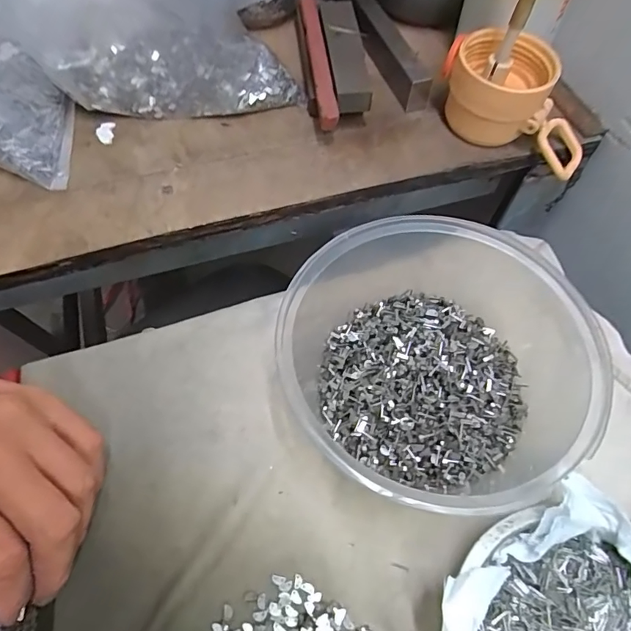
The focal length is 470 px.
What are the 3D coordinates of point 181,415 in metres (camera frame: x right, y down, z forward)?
(-0.074, 0.055, 0.260)

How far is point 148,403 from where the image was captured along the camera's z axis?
26.5cm

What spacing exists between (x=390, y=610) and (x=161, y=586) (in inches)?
4.22

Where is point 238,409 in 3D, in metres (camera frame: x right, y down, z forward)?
(-0.043, 0.052, 0.260)

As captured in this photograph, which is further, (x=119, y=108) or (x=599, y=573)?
(x=119, y=108)

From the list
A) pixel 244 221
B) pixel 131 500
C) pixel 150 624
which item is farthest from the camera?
pixel 244 221

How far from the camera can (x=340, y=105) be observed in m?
0.310

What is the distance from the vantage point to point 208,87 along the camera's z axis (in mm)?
335

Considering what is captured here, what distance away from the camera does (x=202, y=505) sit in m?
0.235

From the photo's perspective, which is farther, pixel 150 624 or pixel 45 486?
pixel 150 624

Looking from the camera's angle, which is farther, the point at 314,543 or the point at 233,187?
the point at 233,187

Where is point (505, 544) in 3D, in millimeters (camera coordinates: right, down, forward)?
(89, 107, 220)

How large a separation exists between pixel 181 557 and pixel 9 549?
0.075 meters

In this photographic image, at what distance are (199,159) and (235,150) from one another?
2.6 cm

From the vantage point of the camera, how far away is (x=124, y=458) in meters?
0.248

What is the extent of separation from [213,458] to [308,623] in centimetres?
8.8

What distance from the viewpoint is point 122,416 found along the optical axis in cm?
26.1

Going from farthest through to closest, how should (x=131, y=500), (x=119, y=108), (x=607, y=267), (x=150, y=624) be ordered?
(x=607, y=267), (x=119, y=108), (x=131, y=500), (x=150, y=624)

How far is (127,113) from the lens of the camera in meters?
0.333

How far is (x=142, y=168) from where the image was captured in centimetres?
31.4

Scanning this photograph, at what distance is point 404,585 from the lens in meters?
0.226

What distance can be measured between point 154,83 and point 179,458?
26.4 centimetres

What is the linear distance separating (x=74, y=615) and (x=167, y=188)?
237 mm
